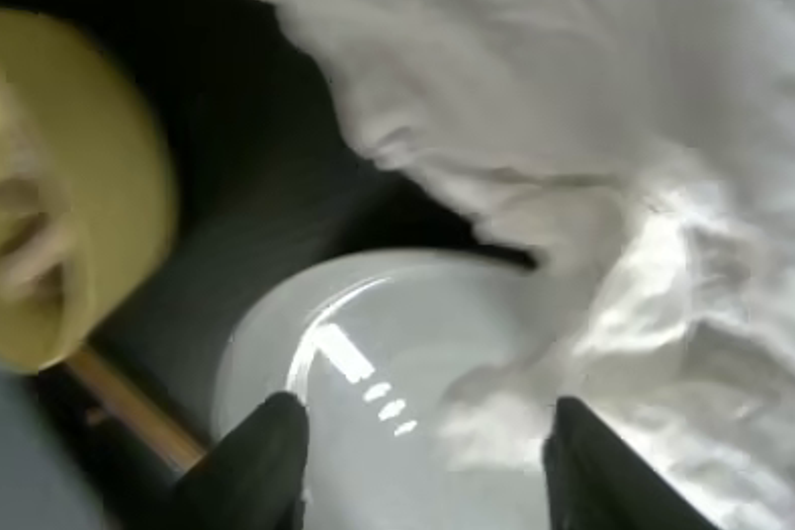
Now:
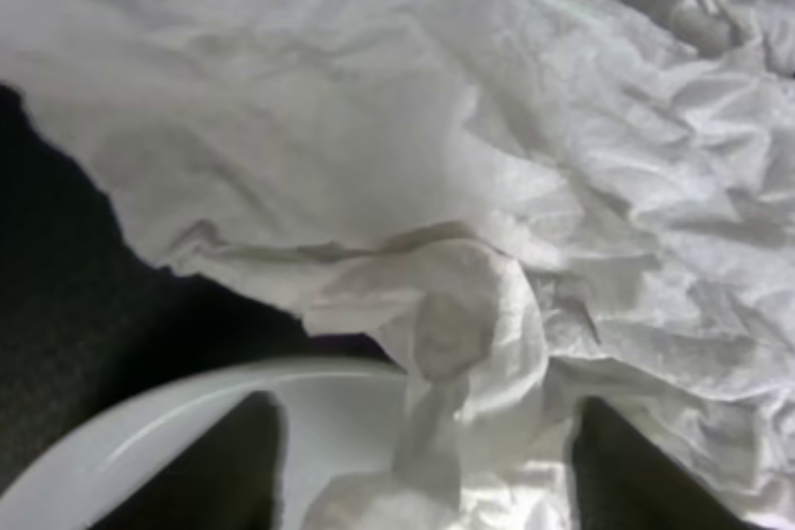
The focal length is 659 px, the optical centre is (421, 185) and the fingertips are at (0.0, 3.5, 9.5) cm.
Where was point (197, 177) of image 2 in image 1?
[401, 90]
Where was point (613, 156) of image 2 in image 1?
[743, 149]
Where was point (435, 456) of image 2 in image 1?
[542, 376]
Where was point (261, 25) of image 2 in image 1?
out of view
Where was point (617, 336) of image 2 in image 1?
[764, 320]
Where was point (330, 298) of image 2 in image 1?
[502, 213]
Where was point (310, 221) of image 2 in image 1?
[490, 146]
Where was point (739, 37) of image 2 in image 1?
out of view
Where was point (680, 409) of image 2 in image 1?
out of view
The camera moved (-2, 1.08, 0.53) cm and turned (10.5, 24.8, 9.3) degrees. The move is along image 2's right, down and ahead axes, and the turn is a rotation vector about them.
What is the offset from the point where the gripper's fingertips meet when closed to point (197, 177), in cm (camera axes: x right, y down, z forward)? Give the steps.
Match in image 1: (401, 90)
Lens distortion: small
Without the rotation = (401, 90) rotated by (-10.5, -24.8, -9.3) degrees = (87, 239)
Disparity in x = 87 − 197 = -110 px
Pixels from centre = 87 − 421 = -334 px
Depth = (focal length × move right − pixels from centre × move ahead) ÷ disparity = (659 × (-2) − (-334) × 0.53) ÷ (-110) = (-1318 − (-177.02)) ÷ (-110) = -1140.98 ÷ (-110) = 10.4 cm
Right of the camera = (x − centre x) × depth ÷ focal length = (197 − 421) × 10.4 ÷ 659 = -3.5 cm
Down from the camera = (y − centre y) × depth ÷ focal length = (177 − 185) × 10.4 ÷ 659 = -0.1 cm
From the fingertips = (right, down, depth) − fingertips = (-3.5, -0.1, 10.4) − (0.0, 3.5, 9.5) = (-3.5, -3.6, 0.9) cm
Between the fingers? no
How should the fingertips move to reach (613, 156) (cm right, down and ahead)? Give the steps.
Match in image 1: (743, 149)
Lens distortion: small
Without the rotation = (743, 149) rotated by (-10.5, -24.8, -9.3) degrees = (437, 244)
Disparity in x = 437 − 613 = -176 px
Pixels from centre = 437 − 421 = 16 px
Depth = (focal length × move right − pixels from centre × move ahead) ÷ disparity = (659 × (-2) − 16 × 0.53) ÷ (-176) = (-1318 − 8.48) ÷ (-176) = -1326.48 ÷ (-176) = 7.5 cm
Right of the camera = (x − centre x) × depth ÷ focal length = (613 − 421) × 7.5 ÷ 659 = 2.2 cm
Down from the camera = (y − centre y) × depth ÷ focal length = (156 − 185) × 7.5 ÷ 659 = -0.3 cm
From the fingertips = (right, down, depth) − fingertips = (2.2, -0.3, 7.5) − (0.0, 3.5, 9.5) = (2.2, -3.8, -2.0) cm
Between the fingers? no
